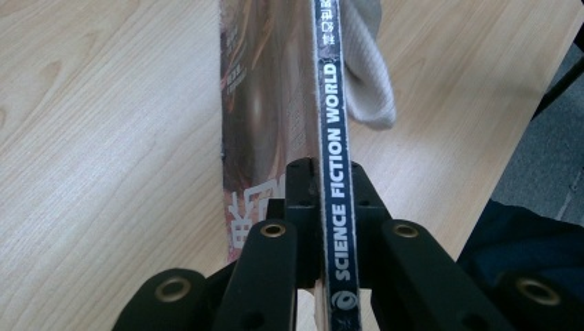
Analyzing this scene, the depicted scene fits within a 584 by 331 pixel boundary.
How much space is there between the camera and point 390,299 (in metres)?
0.068

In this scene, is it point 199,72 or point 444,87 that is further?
point 444,87

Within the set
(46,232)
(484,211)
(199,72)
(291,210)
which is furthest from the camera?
(484,211)

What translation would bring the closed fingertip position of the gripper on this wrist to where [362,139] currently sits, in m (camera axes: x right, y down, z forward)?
(0.055, -0.031, 0.159)

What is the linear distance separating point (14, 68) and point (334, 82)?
264 mm

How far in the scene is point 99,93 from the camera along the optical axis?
0.230 m

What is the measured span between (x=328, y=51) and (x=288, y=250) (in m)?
0.051

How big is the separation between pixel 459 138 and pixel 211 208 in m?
0.245

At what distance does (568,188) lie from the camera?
1.144 meters

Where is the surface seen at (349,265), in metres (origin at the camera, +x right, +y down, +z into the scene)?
(0.013, 0.023, 0.070)

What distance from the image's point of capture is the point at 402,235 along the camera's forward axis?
72mm

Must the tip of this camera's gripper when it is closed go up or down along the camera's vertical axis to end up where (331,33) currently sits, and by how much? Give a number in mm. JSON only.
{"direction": "up", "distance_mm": 43}

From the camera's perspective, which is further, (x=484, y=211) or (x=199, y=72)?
(x=484, y=211)

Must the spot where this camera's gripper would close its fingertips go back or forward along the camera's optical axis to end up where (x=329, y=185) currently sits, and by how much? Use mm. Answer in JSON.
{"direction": "back", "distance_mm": 40}

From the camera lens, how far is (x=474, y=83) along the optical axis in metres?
0.313

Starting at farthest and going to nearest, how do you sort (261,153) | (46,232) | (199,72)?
(199,72), (46,232), (261,153)

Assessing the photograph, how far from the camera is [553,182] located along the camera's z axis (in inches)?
44.53

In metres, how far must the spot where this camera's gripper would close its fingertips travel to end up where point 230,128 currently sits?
0.138

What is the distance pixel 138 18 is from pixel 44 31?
6.8 centimetres

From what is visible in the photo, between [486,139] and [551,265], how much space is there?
13.6 cm

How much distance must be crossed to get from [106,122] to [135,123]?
0.021m

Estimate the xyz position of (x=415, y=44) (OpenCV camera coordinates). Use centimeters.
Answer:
(12.6, -12.4, 30.5)

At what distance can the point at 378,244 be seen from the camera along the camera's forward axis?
0.074 m

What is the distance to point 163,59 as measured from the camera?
24.5 cm

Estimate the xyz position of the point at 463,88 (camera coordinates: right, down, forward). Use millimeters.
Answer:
(178, -80, 308)

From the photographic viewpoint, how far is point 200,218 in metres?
0.231

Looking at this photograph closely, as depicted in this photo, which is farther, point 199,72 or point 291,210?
point 199,72
